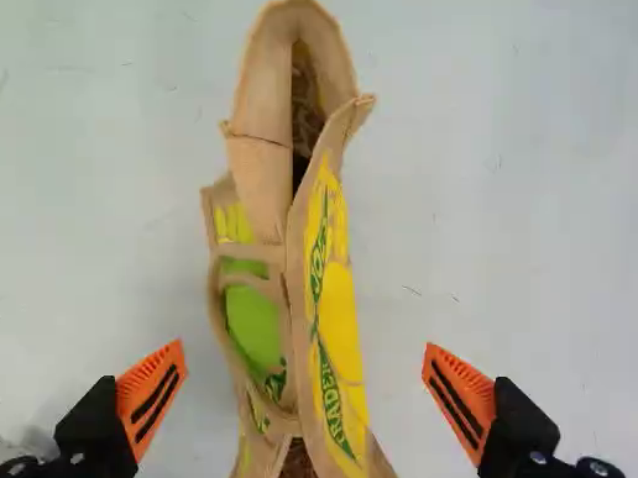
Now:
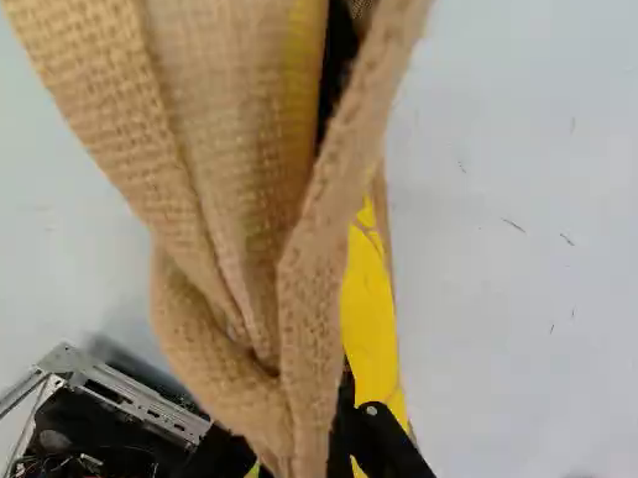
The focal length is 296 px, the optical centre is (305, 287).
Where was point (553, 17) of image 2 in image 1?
[404, 151]
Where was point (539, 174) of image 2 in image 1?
[420, 251]
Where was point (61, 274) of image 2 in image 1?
[2, 363]
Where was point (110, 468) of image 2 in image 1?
out of view
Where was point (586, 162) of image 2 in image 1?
[451, 241]
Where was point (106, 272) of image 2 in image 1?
[52, 357]
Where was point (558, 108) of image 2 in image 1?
[421, 206]
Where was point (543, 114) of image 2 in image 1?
[412, 211]
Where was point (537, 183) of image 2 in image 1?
[420, 257]
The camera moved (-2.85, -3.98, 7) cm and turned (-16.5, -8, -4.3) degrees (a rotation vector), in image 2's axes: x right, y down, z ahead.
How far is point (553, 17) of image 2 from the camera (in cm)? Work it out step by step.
Match in image 1: (404, 151)
Lens distortion: too large to triangulate
Estimated depth ≈ 33.0 cm
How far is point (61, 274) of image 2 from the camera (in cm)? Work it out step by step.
Match in image 1: (2, 363)
Lens distortion: too large to triangulate
Estimated depth ≈ 49.6 cm
